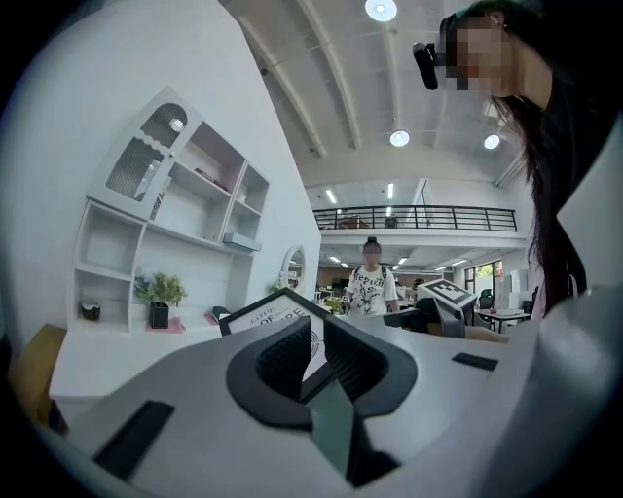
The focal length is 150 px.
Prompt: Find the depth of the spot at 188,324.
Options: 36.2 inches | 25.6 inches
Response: 25.6 inches

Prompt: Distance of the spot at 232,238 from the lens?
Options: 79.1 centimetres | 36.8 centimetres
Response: 79.1 centimetres

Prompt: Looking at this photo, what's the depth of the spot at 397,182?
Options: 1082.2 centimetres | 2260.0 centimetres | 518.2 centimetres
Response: 518.2 centimetres

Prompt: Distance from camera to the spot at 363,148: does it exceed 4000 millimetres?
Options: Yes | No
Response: Yes

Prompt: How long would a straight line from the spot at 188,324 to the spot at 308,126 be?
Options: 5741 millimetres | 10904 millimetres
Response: 5741 millimetres

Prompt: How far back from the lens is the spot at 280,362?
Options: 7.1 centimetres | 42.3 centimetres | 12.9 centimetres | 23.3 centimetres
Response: 7.1 centimetres

